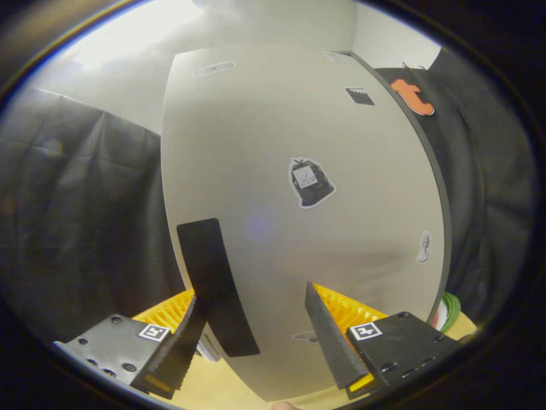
1. between pixel (x=374, y=249) and pixel (x=286, y=101) which is further from camera
Pixel (x=286, y=101).
2. How far from pixel (x=199, y=155) is the shoe cabinet door seen at (x=260, y=148), in centimetres?
5.7 centimetres.
3. Tell me how far into the scene pixel (x=344, y=244) sits, measured from the camera. (in centimetres)
14.6 centimetres.
4. What distance is the shoe cabinet door seen at (x=260, y=148) from the camera at, in centimetres?
16.2 centimetres.
